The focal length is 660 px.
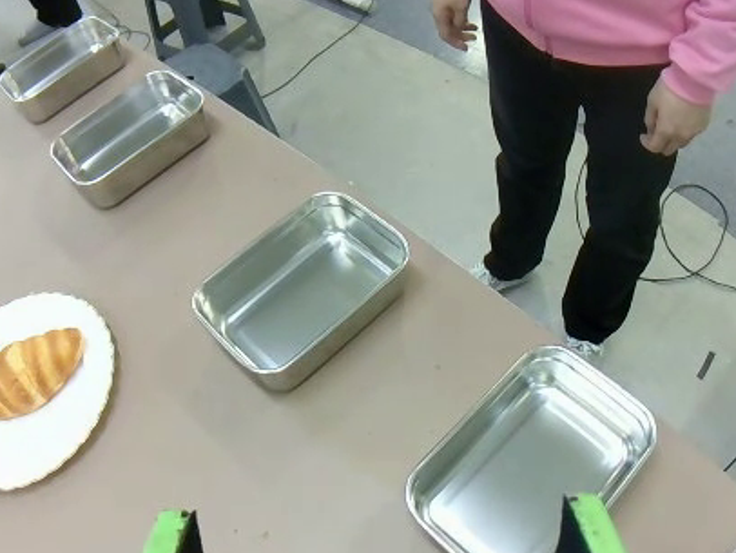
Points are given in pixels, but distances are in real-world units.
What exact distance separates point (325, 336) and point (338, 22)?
7.352 feet

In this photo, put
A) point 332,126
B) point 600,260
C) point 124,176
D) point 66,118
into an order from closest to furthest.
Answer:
point 124,176 < point 66,118 < point 600,260 < point 332,126

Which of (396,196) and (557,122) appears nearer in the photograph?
(557,122)

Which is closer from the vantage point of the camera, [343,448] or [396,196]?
[343,448]

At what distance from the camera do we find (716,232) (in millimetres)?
1722

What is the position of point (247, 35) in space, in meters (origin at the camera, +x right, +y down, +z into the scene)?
(-0.472, -0.972, 2.469)

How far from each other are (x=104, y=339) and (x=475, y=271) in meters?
1.26

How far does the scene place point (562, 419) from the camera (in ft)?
1.75

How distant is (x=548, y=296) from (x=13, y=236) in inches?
51.39

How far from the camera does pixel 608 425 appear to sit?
510 mm

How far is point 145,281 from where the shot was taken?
0.67 meters

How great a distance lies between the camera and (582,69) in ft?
2.93

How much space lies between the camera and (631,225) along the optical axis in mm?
1149

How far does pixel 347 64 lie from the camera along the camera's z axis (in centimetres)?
233.5

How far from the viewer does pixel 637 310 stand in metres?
1.61

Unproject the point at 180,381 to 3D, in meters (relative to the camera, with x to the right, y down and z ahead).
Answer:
(-0.177, 0.098, 0.593)

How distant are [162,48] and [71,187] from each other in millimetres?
1933

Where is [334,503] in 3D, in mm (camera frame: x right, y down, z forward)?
(-27, 185, 512)

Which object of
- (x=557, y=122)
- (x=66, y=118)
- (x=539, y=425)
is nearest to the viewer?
(x=539, y=425)

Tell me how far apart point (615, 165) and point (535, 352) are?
64.1 centimetres

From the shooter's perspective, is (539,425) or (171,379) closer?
(539,425)

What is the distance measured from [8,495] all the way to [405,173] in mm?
1603

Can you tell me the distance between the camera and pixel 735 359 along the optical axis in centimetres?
149.7
